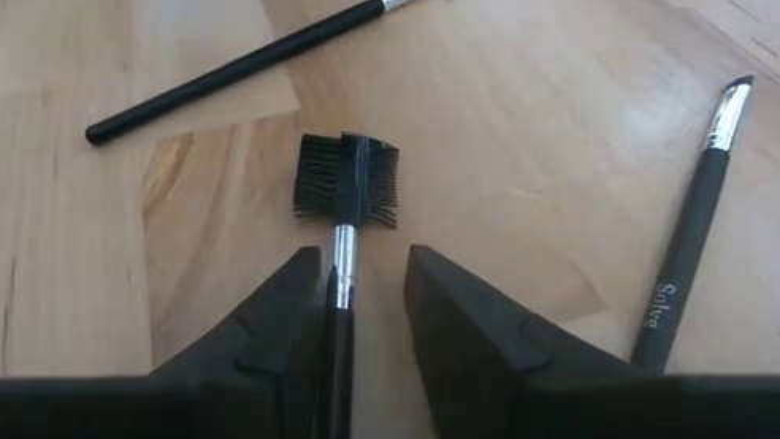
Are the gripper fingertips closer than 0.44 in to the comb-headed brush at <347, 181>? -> No
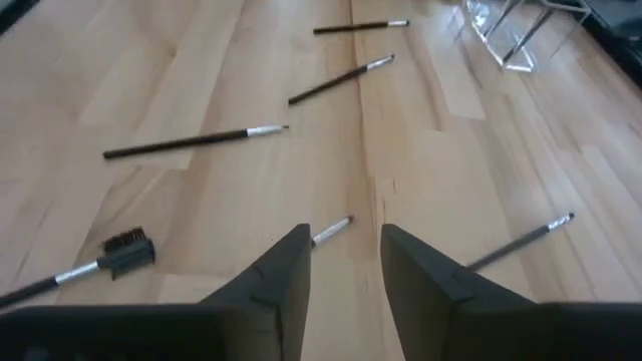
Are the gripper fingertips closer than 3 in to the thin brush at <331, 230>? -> No
